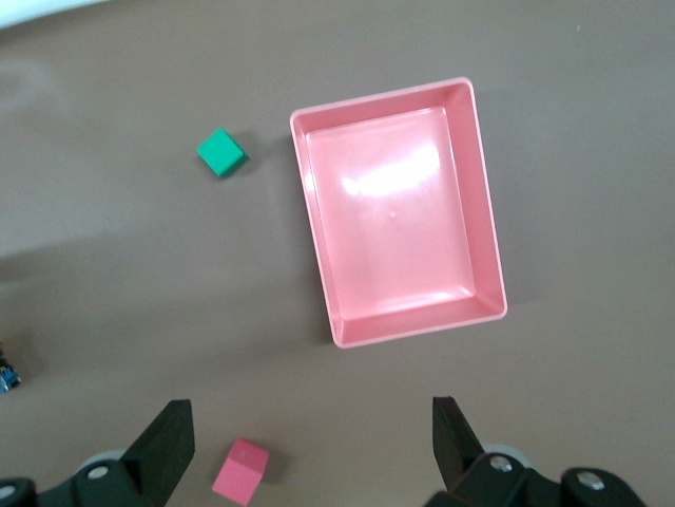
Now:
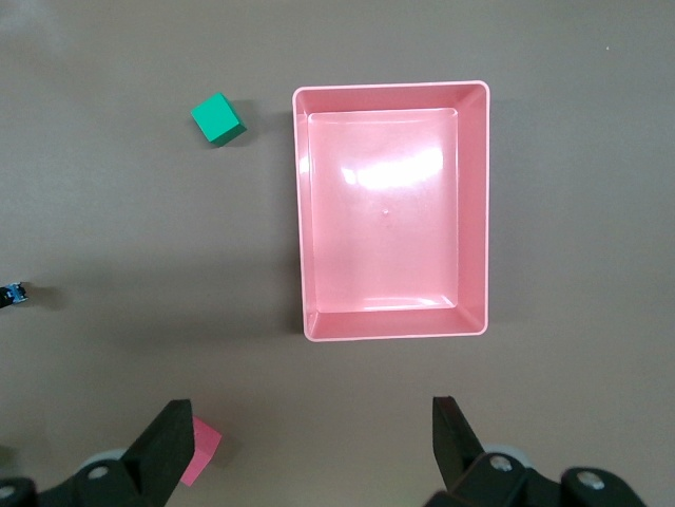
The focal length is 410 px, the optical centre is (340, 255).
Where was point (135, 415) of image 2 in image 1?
hidden
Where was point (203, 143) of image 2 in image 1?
[211, 177]
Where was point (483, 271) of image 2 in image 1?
[495, 257]
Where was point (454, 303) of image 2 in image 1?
[471, 292]
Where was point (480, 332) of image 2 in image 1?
[501, 314]
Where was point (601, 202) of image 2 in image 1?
[598, 173]
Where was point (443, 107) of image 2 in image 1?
[431, 107]
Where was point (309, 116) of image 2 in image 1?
[307, 136]
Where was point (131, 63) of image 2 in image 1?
[135, 115]
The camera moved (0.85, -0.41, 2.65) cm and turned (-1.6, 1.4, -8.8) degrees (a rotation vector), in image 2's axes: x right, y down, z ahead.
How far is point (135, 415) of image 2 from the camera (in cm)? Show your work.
Match in image 1: hidden, so can't triangulate
Depth ≈ 65.9 cm
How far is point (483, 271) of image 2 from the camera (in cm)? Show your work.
Match in image 1: (495, 257)
Lens distortion: small
Corrected for the turn = (495, 257) rotated by (1.6, -1.4, 8.8) degrees = (482, 268)
Disparity in y = 268 − 271 = -3 px, too small to triangulate
Depth ≈ 54.1 cm
